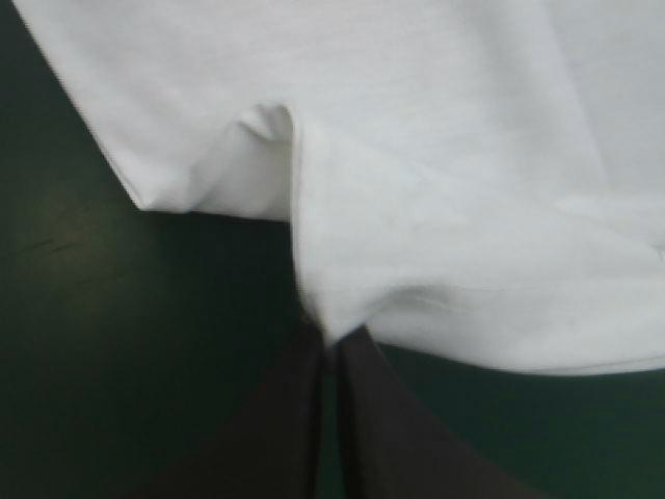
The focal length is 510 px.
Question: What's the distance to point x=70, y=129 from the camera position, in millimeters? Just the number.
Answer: 141

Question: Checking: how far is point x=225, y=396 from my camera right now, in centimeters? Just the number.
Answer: 16.3

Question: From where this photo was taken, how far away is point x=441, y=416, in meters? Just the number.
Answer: 0.172

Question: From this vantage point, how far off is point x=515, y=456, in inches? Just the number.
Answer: 7.0

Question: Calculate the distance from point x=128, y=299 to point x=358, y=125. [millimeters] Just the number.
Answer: 85

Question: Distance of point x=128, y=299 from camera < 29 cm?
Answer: yes

